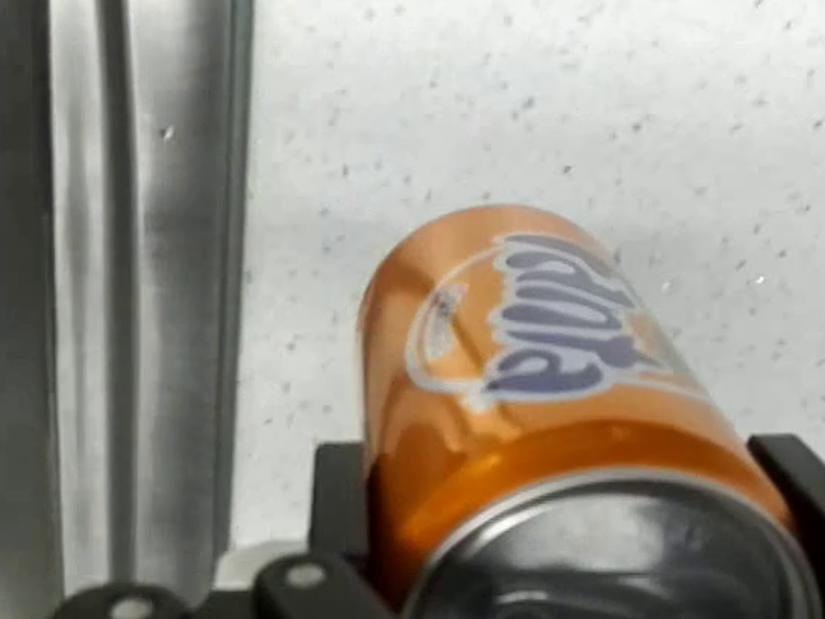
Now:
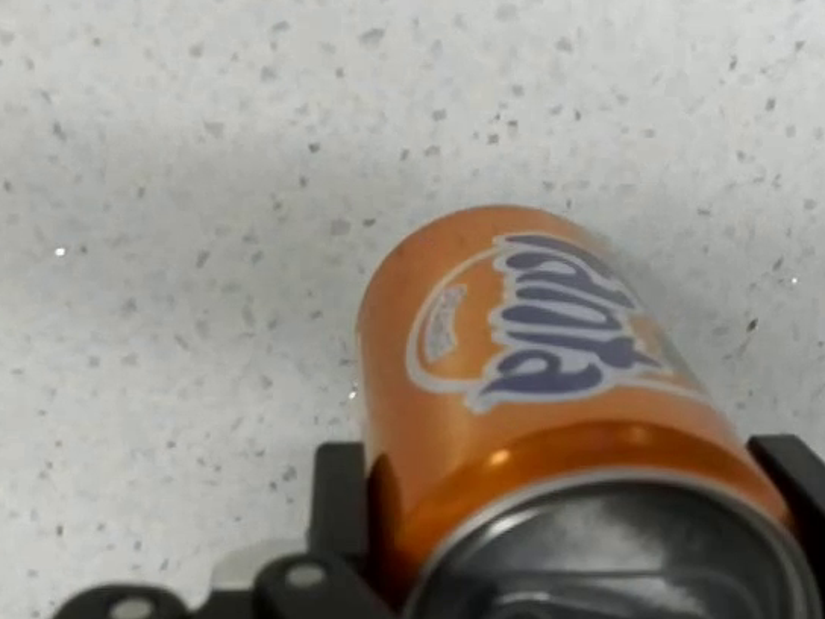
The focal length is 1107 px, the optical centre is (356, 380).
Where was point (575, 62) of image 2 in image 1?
out of view
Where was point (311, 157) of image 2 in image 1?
out of view
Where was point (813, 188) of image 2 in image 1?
out of view
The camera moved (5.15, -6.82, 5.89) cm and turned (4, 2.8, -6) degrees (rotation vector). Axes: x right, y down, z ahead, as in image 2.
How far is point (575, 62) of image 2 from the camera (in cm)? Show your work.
In image 1: out of view, so can't triangulate
Depth ≈ 21.3 cm
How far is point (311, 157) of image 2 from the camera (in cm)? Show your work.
In image 1: out of view, so can't triangulate
Depth ≈ 21.5 cm
